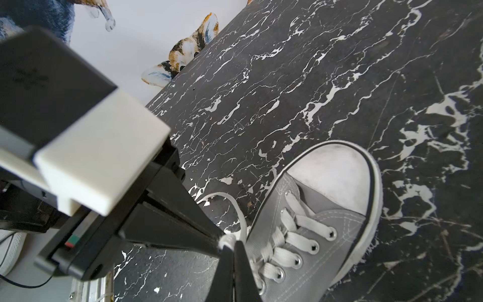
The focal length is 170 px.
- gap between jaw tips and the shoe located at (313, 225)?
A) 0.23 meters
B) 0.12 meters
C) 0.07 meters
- C
